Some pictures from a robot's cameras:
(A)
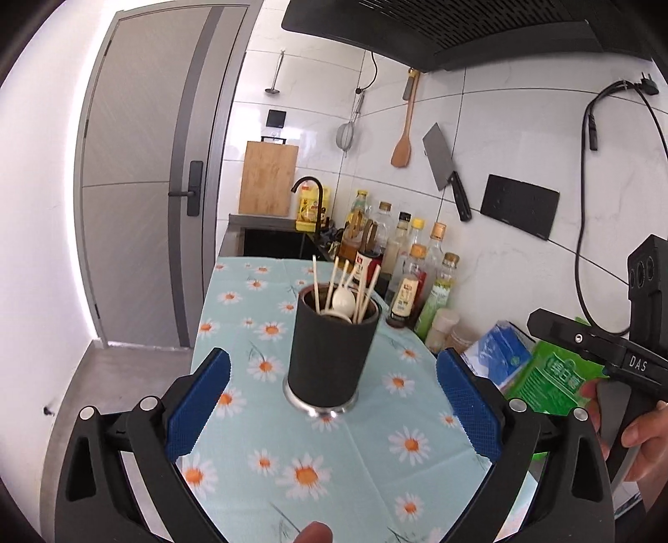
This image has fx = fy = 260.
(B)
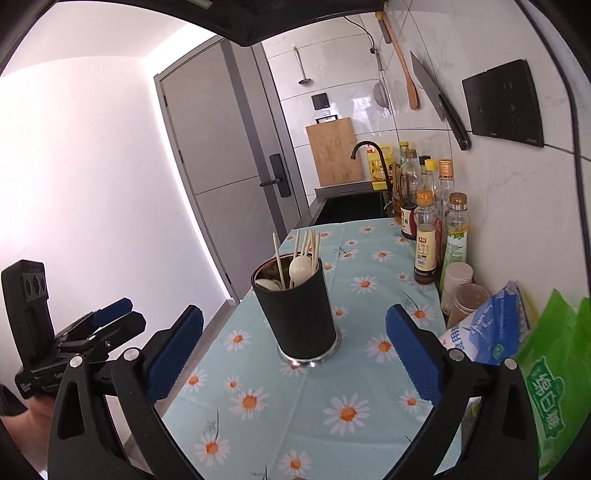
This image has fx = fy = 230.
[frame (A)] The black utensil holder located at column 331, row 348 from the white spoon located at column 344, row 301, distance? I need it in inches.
approx. 3.1 in
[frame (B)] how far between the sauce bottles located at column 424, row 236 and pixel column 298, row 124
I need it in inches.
approx. 41.4 in
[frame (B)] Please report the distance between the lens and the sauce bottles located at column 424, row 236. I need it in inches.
approx. 15.5 in
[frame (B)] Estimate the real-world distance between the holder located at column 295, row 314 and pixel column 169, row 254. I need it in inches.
approx. 60.2 in
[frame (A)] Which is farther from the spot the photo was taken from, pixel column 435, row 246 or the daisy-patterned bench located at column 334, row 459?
pixel column 435, row 246
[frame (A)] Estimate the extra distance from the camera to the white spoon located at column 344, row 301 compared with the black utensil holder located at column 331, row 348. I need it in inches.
approx. 2.2 in
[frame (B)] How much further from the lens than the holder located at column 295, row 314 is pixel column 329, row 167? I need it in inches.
approx. 36.3 in
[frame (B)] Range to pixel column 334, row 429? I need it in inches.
approx. 9.0 in
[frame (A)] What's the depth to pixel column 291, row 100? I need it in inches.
approx. 40.4 in
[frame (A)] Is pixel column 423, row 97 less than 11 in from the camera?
no
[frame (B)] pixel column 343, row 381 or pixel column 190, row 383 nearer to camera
pixel column 343, row 381
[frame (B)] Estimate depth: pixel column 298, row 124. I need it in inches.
approx. 46.1 in
